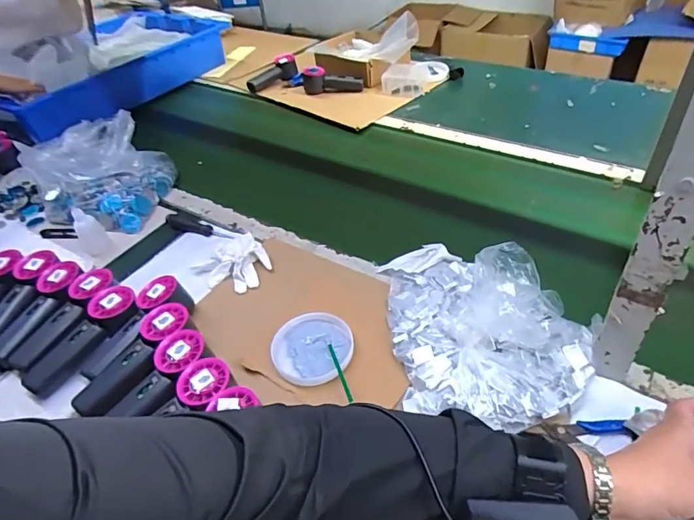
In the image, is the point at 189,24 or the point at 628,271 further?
the point at 189,24

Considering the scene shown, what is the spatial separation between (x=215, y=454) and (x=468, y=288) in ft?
1.39

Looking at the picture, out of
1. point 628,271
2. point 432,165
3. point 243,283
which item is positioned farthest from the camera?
point 432,165

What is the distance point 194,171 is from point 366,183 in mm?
386

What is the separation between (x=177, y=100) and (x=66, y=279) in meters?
0.76

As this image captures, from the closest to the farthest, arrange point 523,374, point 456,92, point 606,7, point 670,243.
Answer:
point 670,243 → point 523,374 → point 456,92 → point 606,7

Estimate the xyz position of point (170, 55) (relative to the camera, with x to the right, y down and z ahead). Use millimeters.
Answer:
(-512, -599, 1400)

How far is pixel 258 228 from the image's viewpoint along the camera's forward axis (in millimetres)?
805

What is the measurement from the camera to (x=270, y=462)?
27.4 centimetres

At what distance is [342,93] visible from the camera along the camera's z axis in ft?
4.01

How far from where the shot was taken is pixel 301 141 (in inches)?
41.60

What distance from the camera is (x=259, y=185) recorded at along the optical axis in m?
0.97

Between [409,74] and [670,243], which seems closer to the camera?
[670,243]

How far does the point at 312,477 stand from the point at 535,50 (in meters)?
2.76

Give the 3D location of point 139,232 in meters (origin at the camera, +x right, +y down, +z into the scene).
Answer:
(-0.363, -0.049, 0.848)

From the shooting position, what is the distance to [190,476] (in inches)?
9.88

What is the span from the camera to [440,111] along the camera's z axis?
1.14 m

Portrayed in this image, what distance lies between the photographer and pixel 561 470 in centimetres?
31.1

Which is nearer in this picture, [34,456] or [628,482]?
[34,456]

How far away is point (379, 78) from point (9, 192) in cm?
85.8

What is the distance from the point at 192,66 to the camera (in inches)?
55.65

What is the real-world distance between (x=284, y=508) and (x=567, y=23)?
265.3 centimetres

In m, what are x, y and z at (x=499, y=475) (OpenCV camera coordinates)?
(0.105, 0.148, 0.307)
